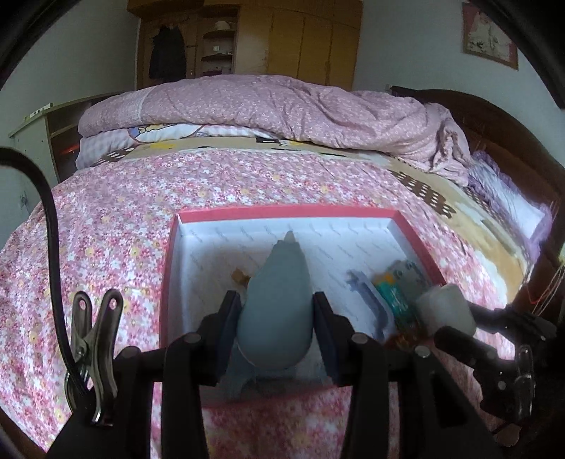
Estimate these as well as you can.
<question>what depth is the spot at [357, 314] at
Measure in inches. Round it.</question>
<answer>Around 7 in.</answer>
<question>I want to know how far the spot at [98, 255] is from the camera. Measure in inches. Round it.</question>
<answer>Around 7 in.</answer>
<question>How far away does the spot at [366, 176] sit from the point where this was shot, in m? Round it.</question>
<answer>Around 0.45 m.</answer>
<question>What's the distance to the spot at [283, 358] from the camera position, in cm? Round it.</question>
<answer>Around 10 cm.</answer>
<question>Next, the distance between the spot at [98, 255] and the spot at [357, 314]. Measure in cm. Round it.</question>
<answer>Around 28 cm.</answer>
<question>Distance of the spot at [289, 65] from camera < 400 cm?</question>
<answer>Yes.</answer>
